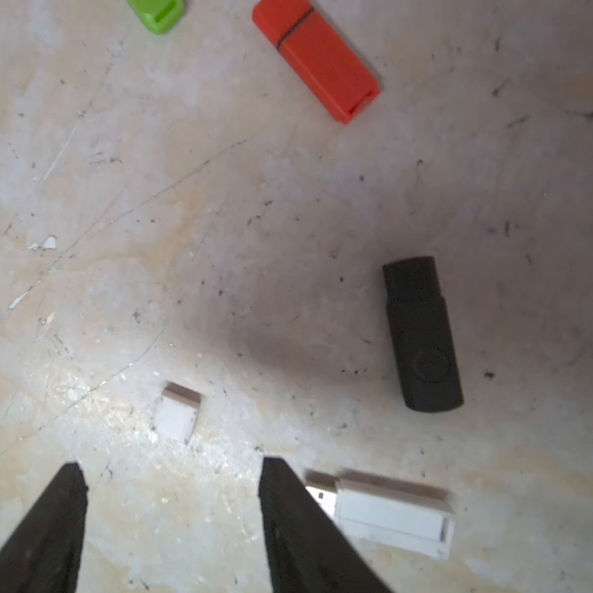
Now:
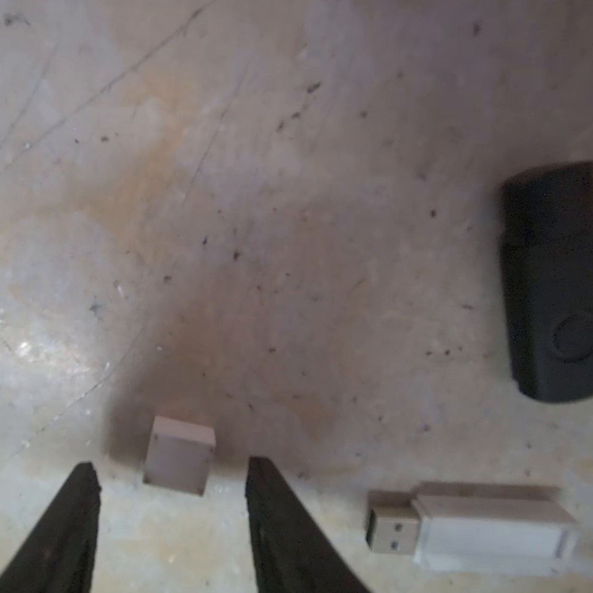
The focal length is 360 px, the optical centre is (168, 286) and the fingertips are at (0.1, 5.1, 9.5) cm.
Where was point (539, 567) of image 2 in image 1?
[428, 548]
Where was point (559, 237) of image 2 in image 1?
[413, 298]
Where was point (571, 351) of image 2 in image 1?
[430, 376]
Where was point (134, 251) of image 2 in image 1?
[162, 284]
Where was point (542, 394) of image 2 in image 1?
[416, 405]
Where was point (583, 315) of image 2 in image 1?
[435, 352]
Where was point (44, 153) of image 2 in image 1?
[120, 226]
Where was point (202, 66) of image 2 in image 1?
[208, 188]
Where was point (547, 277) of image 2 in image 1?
[408, 324]
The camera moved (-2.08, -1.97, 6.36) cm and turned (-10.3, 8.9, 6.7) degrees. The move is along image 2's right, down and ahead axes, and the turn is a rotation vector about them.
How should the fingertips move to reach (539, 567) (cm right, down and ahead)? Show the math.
Match in image 1: (428, 548)
Lens distortion: small
With the camera's turn undone = (428, 548) rotated by (10.3, -8.9, -6.7) degrees = (352, 419)
Shift in x = 352 − 539 = -187 px
Pixels from centre = 352 − 168 = 184 px
Depth = (focal length × move right − pixels from centre × move ahead) / shift = (360 × (-2.08) − 184 × 6.36) / (-187) = (-748.8 − 1170.24) / (-187) = -1919.04 / (-187) = 10.3 cm
Right of the camera ≈ 10.6 cm
Down from the camera ≈ 7.5 cm
Offset = (right, down, depth) − fingertips = (10.6, 7.5, 10.3) − (0.1, 5.1, 9.5) = (10.5, 2.4, 0.8) cm
Between the fingers? no
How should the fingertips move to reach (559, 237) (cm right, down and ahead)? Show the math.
Match in image 1: (413, 298)
Lens distortion: small
With the camera's turn undone = (413, 298) rotated by (10.3, -8.9, -6.7) degrees = (338, 211)
Shift in x = 338 − 559 = -221 px
Pixels from centre = 338 − 168 = 170 px
Depth = (focal length × move right − pixels from centre × move ahead) / shift = (360 × (-2.08) − 170 × 6.36) / (-221) = (-748.8 − 1081.2) / (-221) = -1830 / (-221) = 8.3 cm
Right of the camera = (x − centre x) × depth / focal length = (559 − 168) × 8.3 / 360 = 9.0 cm
Down from the camera = (y − centre y) × depth / focal length = (237 − 286) × 8.3 / 360 = -1.1 cm
Offset = (right, down, depth) − fingertips = (9.0, -1.1, 8.3) − (0.1, 5.1, 9.5) = (8.9, -6.2, -1.2) cm
Between the fingers? no
